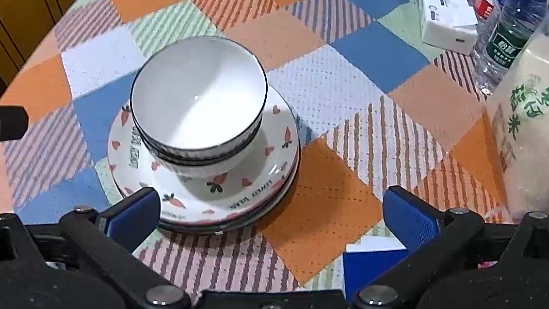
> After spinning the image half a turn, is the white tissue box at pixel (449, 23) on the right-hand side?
No
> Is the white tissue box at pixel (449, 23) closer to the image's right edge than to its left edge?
Yes
